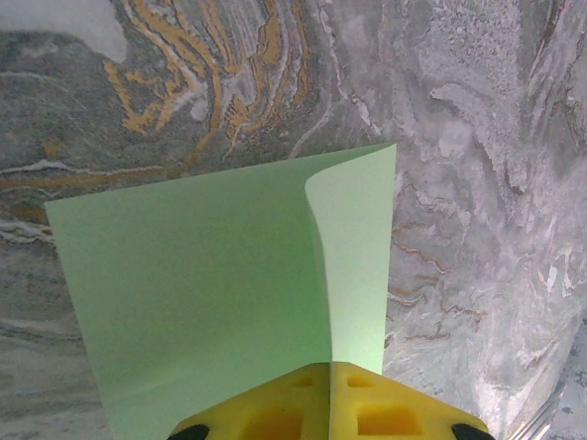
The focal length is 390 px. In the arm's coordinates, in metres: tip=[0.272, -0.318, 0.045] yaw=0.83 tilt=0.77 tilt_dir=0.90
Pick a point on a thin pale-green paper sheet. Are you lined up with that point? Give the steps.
Thin pale-green paper sheet: at (214, 282)
Going straight down, the gripper lands at: (260, 334)
Gap right in the image ≈ -0.012 m
Gap up in the image ≈ 0.022 m
Image right, in the arm's axes = (cos(yaw), sin(yaw)) = (cos(0.83), sin(0.83)) = (0.675, 0.738)
Image up, in the arm's axes = (-sin(yaw), cos(yaw)) = (-0.738, 0.675)
Move = gap right · image right + gap up · image up = -0.012 · (0.675, 0.738) + 0.022 · (-0.738, 0.675) = (-0.024, 0.006) m
New position = tip + move = (0.272, -0.318) + (-0.024, 0.006) = (0.248, -0.312) m
Distance to move = √((-0.024)² + 0.006²) = 0.025 m
Lined up (within 0.02 m)? 0.025 ≥ 0.02, so no
